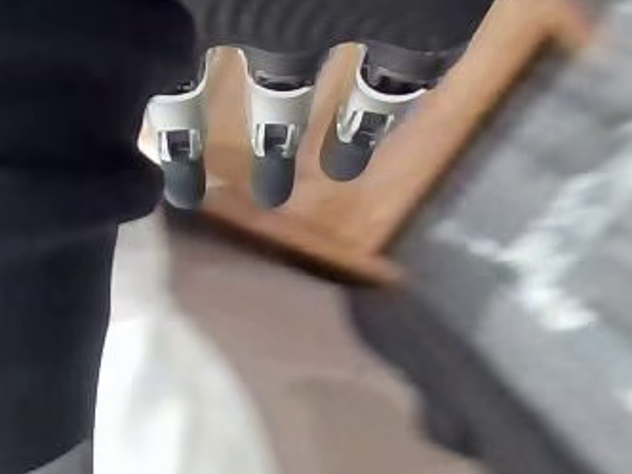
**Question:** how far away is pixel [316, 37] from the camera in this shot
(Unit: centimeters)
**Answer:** 9.1

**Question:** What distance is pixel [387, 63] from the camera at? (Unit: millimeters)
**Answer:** 123

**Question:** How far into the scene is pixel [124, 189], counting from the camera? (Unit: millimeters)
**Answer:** 62

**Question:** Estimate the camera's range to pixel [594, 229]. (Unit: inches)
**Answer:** 23.8

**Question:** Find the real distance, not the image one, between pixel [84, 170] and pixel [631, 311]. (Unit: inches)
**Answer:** 24.1

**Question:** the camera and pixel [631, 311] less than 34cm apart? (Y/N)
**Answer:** N.

